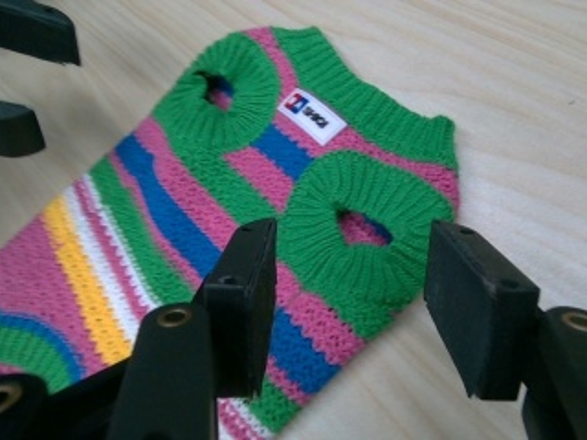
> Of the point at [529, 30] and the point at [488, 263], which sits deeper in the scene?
the point at [529, 30]
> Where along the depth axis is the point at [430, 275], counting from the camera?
10.2 cm
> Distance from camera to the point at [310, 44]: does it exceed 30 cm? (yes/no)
no
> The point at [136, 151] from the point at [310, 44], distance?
10.1 cm
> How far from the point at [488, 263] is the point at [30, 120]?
16.3 cm
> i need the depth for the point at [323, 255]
15.0 cm
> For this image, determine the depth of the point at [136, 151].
20.5 cm
